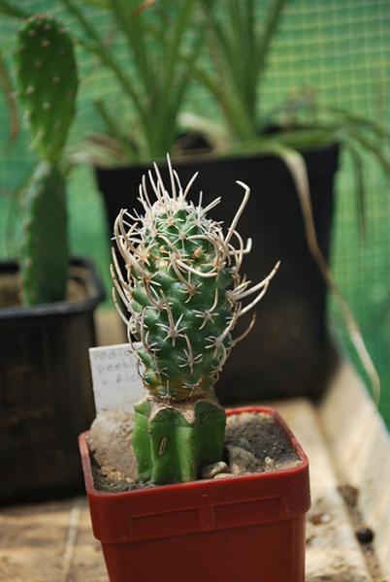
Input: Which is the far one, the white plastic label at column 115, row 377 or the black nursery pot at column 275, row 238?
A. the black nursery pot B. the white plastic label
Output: A. the black nursery pot
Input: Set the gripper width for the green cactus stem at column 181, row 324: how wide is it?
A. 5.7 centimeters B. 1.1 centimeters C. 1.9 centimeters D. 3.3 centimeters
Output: D. 3.3 centimeters
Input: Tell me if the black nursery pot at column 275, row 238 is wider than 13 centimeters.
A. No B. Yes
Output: A. No
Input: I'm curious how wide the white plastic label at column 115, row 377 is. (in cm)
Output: 1.4 centimeters
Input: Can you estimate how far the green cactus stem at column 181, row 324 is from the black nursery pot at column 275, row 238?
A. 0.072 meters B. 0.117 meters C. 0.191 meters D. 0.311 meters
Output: C. 0.191 meters
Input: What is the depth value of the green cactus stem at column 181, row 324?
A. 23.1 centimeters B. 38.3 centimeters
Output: B. 38.3 centimeters
